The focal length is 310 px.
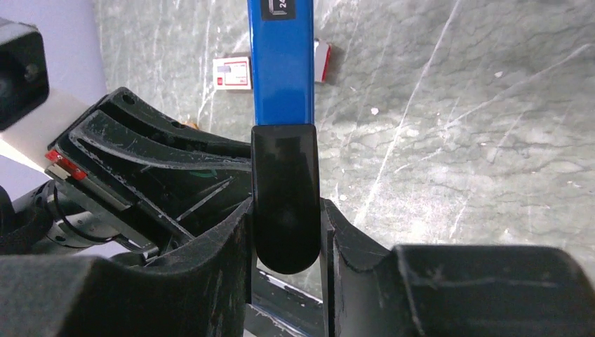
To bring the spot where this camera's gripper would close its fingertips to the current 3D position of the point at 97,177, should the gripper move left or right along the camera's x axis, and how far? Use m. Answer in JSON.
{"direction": "left", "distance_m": 0.105}

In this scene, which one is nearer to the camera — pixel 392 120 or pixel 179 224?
pixel 179 224

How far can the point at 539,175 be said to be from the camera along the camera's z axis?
0.210m

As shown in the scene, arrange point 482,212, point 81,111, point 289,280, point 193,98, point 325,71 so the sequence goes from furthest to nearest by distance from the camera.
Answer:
point 193,98 → point 289,280 → point 325,71 → point 482,212 → point 81,111

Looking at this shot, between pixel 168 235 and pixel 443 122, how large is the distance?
0.218m

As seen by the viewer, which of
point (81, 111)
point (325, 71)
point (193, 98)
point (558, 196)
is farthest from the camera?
point (193, 98)

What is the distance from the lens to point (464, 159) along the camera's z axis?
0.781 ft

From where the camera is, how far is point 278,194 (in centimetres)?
12.2

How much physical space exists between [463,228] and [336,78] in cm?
17.5

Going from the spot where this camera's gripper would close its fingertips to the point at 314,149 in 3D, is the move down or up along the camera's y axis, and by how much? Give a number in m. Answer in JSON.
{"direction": "up", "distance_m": 0.026}

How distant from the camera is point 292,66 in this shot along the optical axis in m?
0.117

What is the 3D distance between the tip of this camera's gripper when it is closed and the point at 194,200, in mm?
78

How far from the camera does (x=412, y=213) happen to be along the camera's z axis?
27.4 centimetres

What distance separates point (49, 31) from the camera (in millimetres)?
581

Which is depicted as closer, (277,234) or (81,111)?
(277,234)

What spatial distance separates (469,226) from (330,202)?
16.8cm

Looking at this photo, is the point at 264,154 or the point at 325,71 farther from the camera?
the point at 325,71

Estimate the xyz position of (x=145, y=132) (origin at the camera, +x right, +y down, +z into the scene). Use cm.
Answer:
(-9.7, -2.1, 18.7)

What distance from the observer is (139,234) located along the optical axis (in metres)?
0.182

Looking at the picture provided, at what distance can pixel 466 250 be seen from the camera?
0.035m

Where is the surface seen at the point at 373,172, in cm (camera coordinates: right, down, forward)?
(6.7, 0.5, 29.0)

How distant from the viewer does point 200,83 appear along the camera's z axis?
17.11 inches

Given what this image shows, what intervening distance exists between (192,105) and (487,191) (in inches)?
15.66

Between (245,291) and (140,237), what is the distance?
10.5 centimetres

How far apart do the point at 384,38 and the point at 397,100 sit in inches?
2.09

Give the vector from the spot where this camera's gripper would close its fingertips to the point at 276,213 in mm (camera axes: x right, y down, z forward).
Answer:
(-5, 0, -26)

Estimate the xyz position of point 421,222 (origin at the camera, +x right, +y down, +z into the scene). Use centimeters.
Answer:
(10.5, 5.0, 27.0)
